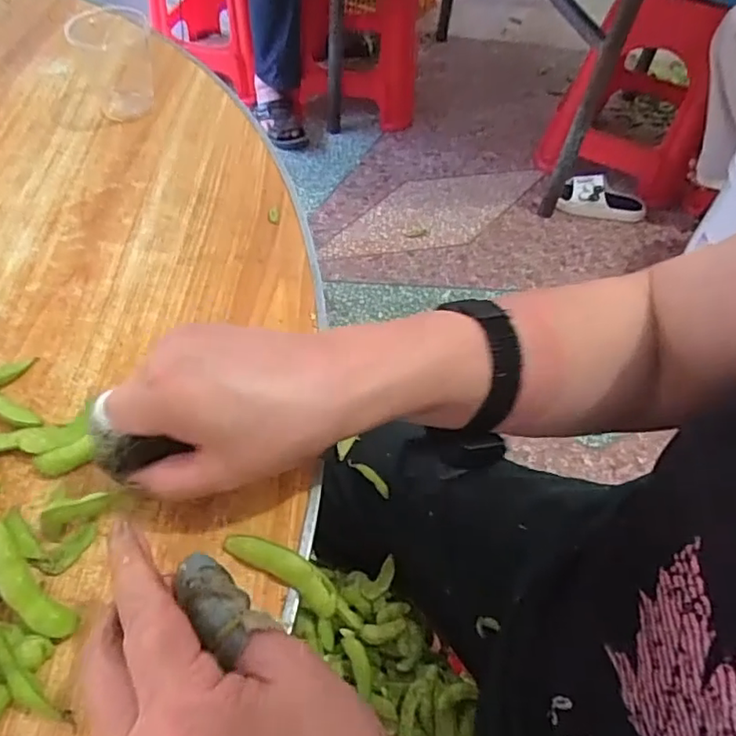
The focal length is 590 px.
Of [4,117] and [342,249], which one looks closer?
[4,117]

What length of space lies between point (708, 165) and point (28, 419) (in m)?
1.388

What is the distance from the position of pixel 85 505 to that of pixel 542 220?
4.668 ft

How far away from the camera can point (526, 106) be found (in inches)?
70.01

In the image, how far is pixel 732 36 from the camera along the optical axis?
117.2 cm

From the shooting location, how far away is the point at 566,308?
1.087ft

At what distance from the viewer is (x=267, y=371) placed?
253mm

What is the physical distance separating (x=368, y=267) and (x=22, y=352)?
1081 mm

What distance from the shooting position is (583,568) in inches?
18.13

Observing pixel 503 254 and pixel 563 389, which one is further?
pixel 503 254

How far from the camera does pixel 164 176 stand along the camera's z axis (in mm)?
432

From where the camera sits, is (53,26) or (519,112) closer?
(53,26)

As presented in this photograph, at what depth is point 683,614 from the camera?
0.245 meters

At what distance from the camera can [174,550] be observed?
0.277 m

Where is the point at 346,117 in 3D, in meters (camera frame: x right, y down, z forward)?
(-0.066, -0.690, 1.625)

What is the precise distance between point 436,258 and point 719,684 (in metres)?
1.239

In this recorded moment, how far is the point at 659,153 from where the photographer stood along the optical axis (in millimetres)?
1459

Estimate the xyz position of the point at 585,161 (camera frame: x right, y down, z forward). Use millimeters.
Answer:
(515, -499, 1491)

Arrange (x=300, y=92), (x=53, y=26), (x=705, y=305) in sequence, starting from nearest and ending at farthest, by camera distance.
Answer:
(x=705, y=305) → (x=53, y=26) → (x=300, y=92)

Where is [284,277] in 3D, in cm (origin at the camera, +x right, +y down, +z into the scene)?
(-5.7, -6.0, 38.5)

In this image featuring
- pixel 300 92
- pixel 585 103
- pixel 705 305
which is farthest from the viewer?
pixel 300 92

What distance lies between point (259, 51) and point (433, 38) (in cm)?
69.2

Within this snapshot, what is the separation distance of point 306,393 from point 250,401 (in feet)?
0.083
